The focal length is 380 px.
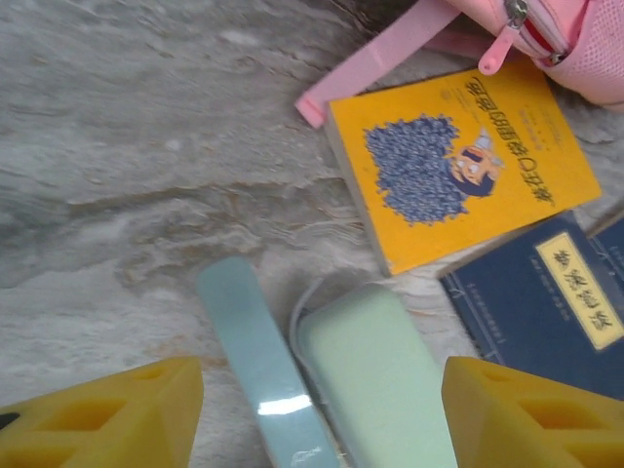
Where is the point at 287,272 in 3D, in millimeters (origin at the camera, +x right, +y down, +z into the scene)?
(-22, 28, 287)

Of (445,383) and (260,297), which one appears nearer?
(445,383)

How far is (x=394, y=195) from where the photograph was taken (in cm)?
29.7

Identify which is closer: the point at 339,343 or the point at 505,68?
the point at 339,343

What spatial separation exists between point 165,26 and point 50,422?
0.342m

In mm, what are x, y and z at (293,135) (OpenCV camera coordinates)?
(-19, -82, 315)

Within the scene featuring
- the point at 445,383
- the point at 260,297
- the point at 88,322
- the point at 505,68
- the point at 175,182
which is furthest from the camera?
the point at 505,68

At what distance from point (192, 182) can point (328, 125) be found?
4.63 inches

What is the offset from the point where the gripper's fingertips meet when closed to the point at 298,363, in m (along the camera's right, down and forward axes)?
(-0.014, 0.053, 0.168)

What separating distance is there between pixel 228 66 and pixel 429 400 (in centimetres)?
29.6

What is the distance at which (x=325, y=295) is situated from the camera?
0.941ft

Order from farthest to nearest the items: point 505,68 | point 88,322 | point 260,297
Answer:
1. point 505,68
2. point 88,322
3. point 260,297

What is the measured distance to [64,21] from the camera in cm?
30.9

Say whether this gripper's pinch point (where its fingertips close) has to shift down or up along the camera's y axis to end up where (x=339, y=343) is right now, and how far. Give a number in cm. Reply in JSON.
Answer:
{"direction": "down", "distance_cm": 3.2}

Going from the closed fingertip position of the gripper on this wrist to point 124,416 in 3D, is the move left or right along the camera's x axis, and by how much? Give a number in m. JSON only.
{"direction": "left", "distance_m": 0.034}

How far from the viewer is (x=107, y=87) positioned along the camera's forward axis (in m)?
0.301

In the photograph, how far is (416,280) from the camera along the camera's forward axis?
0.300 m

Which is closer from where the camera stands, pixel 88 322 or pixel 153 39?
pixel 88 322

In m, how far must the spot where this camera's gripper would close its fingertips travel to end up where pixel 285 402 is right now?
0.139

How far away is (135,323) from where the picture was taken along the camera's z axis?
0.263m

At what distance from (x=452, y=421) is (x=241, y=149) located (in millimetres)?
260

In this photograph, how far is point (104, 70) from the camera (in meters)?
0.304

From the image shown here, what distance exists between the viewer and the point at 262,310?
0.720 ft

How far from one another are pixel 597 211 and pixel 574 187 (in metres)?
0.039

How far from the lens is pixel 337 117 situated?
306 millimetres

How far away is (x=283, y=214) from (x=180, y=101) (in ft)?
0.408

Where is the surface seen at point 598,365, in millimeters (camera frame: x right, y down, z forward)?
(219, 102, 295)
